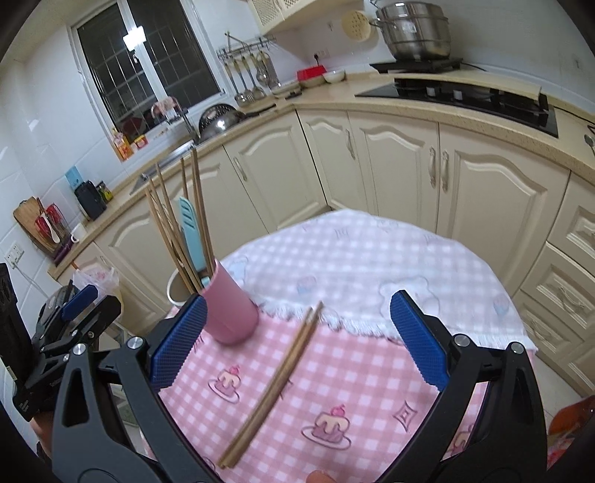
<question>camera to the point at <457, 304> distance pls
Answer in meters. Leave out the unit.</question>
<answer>0.22</answer>
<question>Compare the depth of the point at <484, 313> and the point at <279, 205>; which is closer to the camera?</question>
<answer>point at <484, 313></answer>
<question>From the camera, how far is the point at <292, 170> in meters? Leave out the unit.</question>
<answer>1.29</answer>
